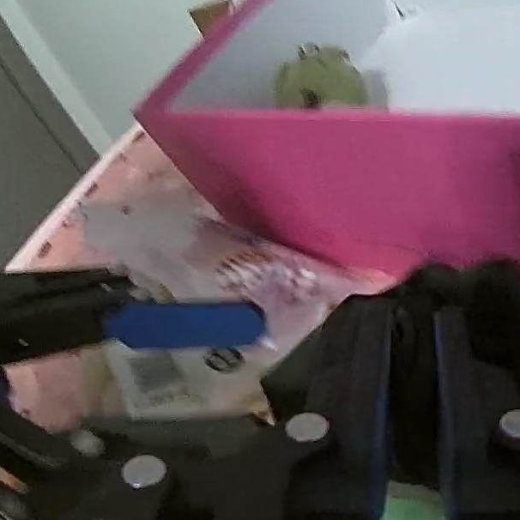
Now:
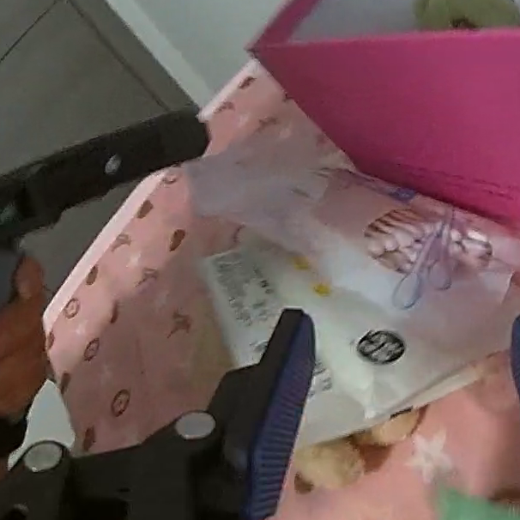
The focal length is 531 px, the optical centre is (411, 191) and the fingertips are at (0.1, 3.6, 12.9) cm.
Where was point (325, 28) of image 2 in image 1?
[198, 97]
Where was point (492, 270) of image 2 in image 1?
[317, 301]
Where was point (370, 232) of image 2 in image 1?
[220, 269]
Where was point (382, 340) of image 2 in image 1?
[225, 354]
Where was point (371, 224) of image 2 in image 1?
[222, 262]
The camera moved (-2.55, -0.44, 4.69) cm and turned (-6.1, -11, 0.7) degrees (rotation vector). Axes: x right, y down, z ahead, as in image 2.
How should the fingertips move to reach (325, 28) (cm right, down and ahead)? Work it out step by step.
Match in image 1: (198, 97)
Lens distortion: too large to triangulate
Depth by eye ≈ 25.9 cm
Right of the camera ≈ -4.4 cm
Down from the camera ≈ -8.3 cm
From the fingertips = (right, down, depth) − fingertips = (-4.4, -8.3, 25.9) − (0.1, 3.6, 12.9) = (-4.5, -11.9, 13.0) cm
Would the fingertips close on that exact spot? no
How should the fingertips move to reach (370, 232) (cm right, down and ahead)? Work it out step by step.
Match in image 1: (220, 269)
Lens distortion: too large to triangulate
Depth by eye ≈ 20.3 cm
Right of the camera = (x − centre x) × depth ÷ focal length = (370 − 411) × 20.3 ÷ 531 = -1.6 cm
Down from the camera = (y − centre y) × depth ÷ focal length = (232 − 191) × 20.3 ÷ 531 = 1.6 cm
From the fingertips = (right, down, depth) − fingertips = (-1.6, 1.6, 20.3) − (0.1, 3.6, 12.9) = (-1.7, -2.0, 7.4) cm
Would the fingertips close on that exact spot? no
